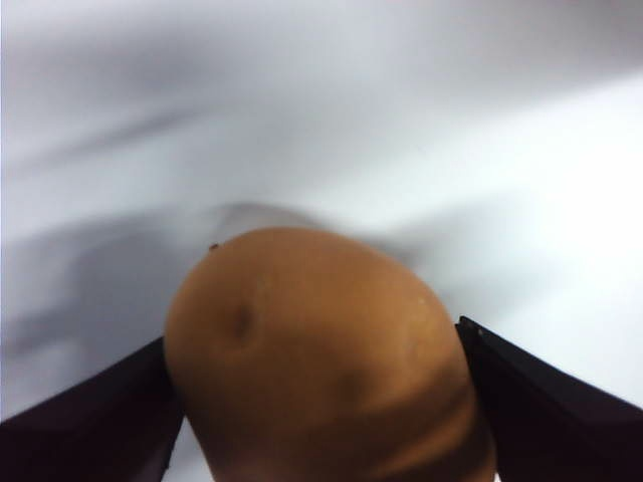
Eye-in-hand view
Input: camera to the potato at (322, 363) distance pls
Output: about 9.0 cm
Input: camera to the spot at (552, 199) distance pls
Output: about 16.3 cm
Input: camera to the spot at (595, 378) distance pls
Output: about 17.3 cm
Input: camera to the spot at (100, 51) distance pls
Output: about 14.5 cm
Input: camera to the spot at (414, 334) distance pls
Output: about 9.7 cm
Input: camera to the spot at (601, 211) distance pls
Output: about 16.6 cm
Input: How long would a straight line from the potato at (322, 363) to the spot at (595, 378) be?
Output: about 13.4 cm
